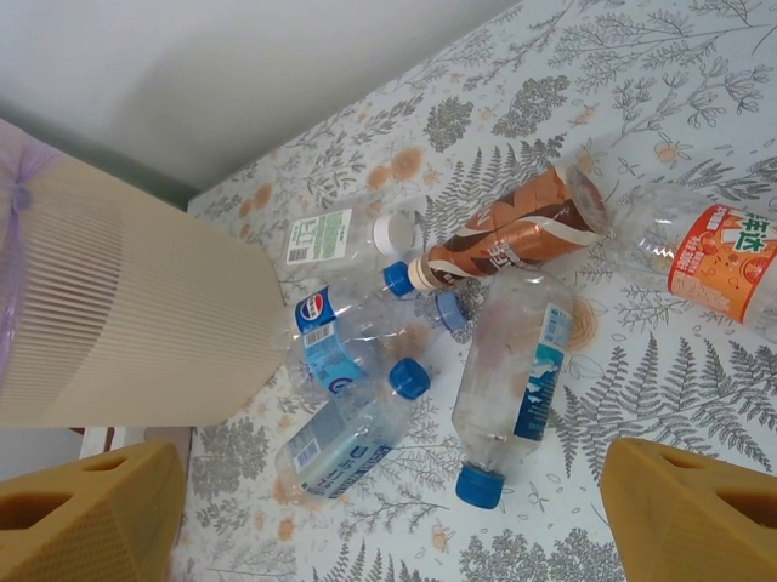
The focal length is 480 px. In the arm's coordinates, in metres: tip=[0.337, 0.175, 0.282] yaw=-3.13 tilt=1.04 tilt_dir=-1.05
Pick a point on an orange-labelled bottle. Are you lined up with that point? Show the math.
Orange-labelled bottle: pixel (716, 261)
Where the gripper would land, going straight down: (681, 478)
Error right in the picture ≈ 0.050 m
Error up in the picture ≈ 0.104 m
Picture right, in the arm's axes = (cos(yaw), sin(yaw)) = (cos(-3.13), sin(-3.13)) = (-1.000, -0.012)
Picture up, in the arm's axes = (-sin(yaw), cos(yaw)) = (0.012, -1.000)
Move = error right × picture right + error up × picture up = 0.050 × (-1.000, -0.012) + 0.104 × (0.012, -1.000) = (-0.049, -0.105) m
Goal = tip + move = (0.337, 0.175) + (-0.049, -0.105) = (0.288, 0.070) m
Distance to move = √((-0.049)² + (-0.105)²) = 0.116 m
Lined up (within 0.02 m)? 0.116 ≥ 0.02, so no
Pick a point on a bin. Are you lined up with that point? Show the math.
Bin: pixel (123, 315)
Where the gripper would land, going straight down: (681, 478)
Error right in the picture ≈ -0.362 m
Error up in the picture ≈ 0.133 m
Picture right, in the arm's axes = (cos(yaw), sin(yaw)) = (cos(-3.13), sin(-3.13)) = (-1.000, -0.012)
Picture up, in the arm's axes = (-sin(yaw), cos(yaw)) = (0.012, -1.000)
Move = error right × picture right + error up × picture up = -0.362 × (-1.000, -0.012) + 0.133 × (0.012, -1.000) = (0.364, -0.129) m
Goal = tip + move = (0.337, 0.175) + (0.364, -0.129) = (0.701, 0.046) m
Distance to move = √(0.364² + (-0.129)²) = 0.386 m
Lined up (within 0.02 m)? 0.386 ≥ 0.02, so no
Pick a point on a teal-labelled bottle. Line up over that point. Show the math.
Teal-labelled bottle: pixel (516, 376)
Where the gripper would land, going straight down: (681, 478)
Error right in the picture ≈ -0.072 m
Error up in the picture ≈ 0.063 m
Picture right, in the arm's axes = (cos(yaw), sin(yaw)) = (cos(-3.13), sin(-3.13)) = (-1.000, -0.012)
Picture up, in the arm's axes = (-sin(yaw), cos(yaw)) = (0.012, -1.000)
Move = error right × picture right + error up × picture up = -0.072 × (-1.000, -0.012) + 0.063 × (0.012, -1.000) = (0.073, -0.062) m
Goal = tip + move = (0.337, 0.175) + (0.073, -0.062) = (0.410, 0.113) m
Distance to move = √(0.073² + (-0.062)²) = 0.096 m
Already lined up (within 0.02 m)? 0.096 ≥ 0.02, so no
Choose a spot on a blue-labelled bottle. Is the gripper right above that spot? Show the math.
Blue-labelled bottle: pixel (345, 443)
Where the gripper would land, going straight down: (681, 478)
Error right in the picture ≈ -0.225 m
Error up in the picture ≈ 0.030 m
Picture right, in the arm's axes = (cos(yaw), sin(yaw)) = (cos(-3.13), sin(-3.13)) = (-1.000, -0.012)
Picture up, in the arm's axes = (-sin(yaw), cos(yaw)) = (0.012, -1.000)
Move = error right × picture right + error up × picture up = -0.225 × (-1.000, -0.012) + 0.030 × (0.012, -1.000) = (0.225, -0.027) m
Goal = tip + move = (0.337, 0.175) + (0.225, -0.027) = (0.562, 0.148) m
Distance to move = √(0.225² + (-0.027)²) = 0.227 m
Lined up (within 0.02 m)? 0.227 ≥ 0.02, so no
